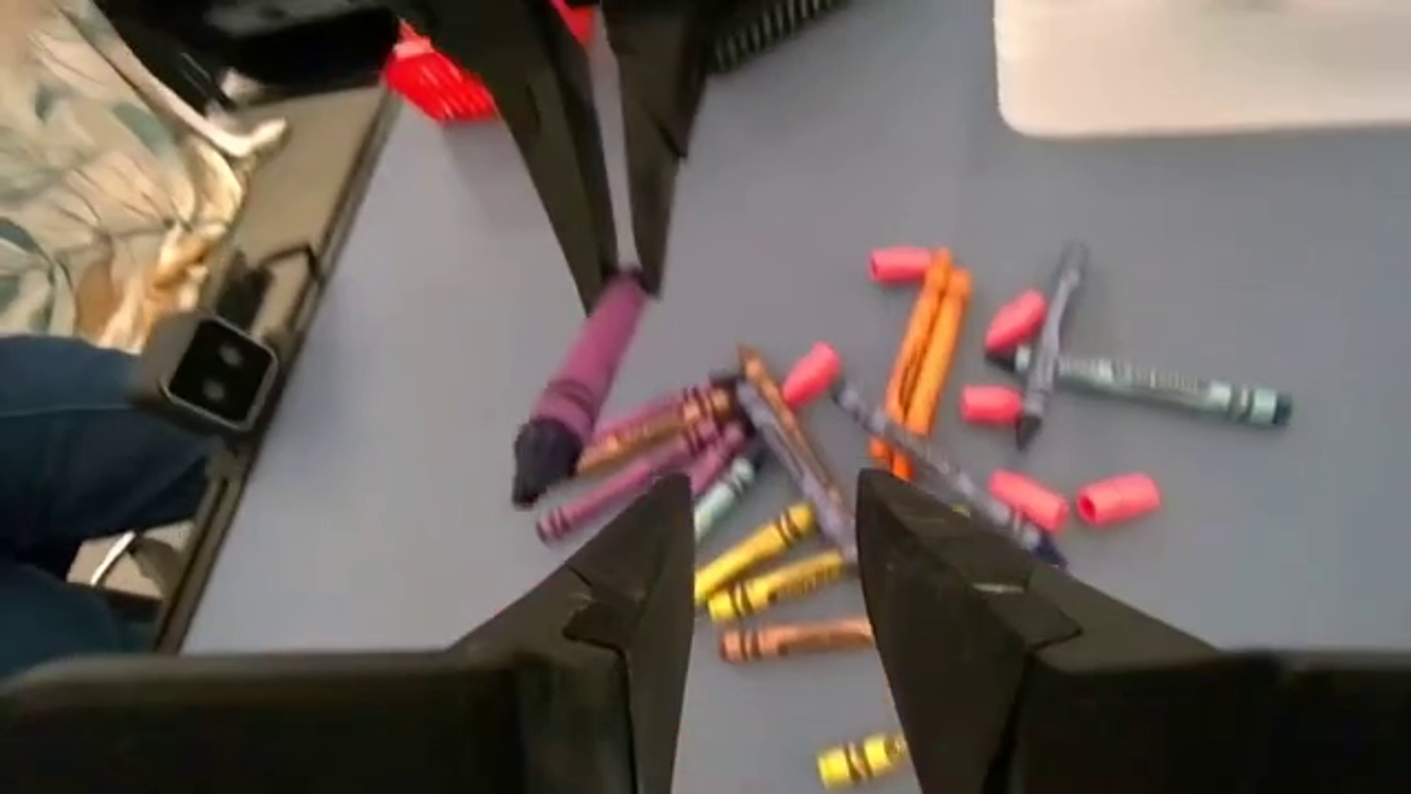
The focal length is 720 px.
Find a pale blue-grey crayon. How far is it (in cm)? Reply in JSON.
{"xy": [869, 417], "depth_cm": 26.0}
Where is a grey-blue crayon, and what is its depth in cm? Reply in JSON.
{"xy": [1070, 267], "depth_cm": 26.2}
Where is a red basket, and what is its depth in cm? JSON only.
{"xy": [437, 87], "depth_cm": 37.9}
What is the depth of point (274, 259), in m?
0.387
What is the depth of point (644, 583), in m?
0.072
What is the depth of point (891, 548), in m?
0.087
